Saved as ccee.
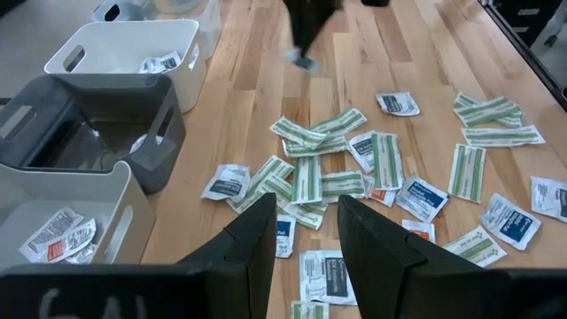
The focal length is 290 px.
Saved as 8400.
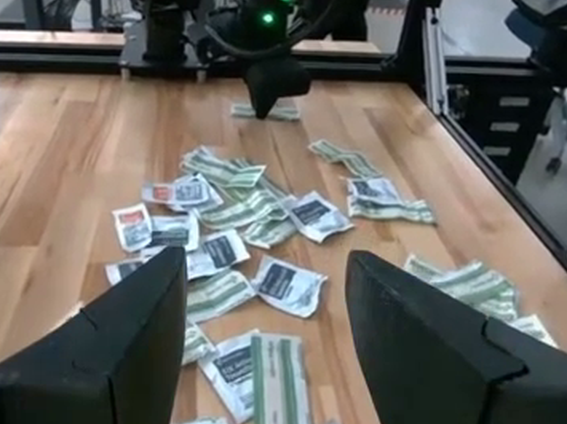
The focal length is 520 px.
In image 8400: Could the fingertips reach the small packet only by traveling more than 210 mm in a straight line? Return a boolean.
True
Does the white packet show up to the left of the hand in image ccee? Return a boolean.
False
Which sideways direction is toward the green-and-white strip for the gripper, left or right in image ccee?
Right
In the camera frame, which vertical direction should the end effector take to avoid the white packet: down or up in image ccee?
Up
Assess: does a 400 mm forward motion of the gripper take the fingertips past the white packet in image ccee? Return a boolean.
True
